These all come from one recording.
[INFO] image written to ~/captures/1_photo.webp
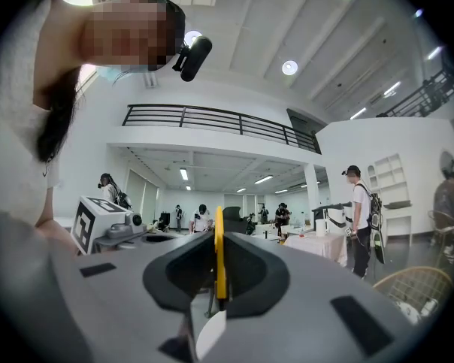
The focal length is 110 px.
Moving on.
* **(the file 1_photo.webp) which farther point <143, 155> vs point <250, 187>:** point <250, 187>
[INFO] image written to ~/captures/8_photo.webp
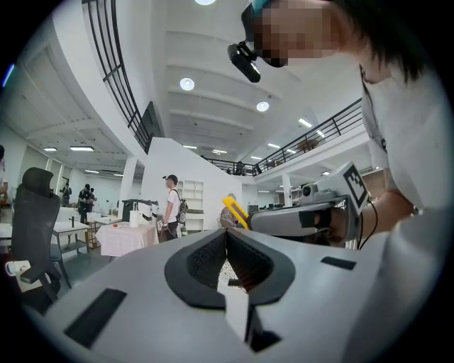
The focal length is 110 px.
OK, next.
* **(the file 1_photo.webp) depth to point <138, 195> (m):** 3.9
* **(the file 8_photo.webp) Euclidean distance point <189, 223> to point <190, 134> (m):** 5.7
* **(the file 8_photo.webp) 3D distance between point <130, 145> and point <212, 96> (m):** 4.1
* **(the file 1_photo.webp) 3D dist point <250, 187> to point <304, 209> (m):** 3.2
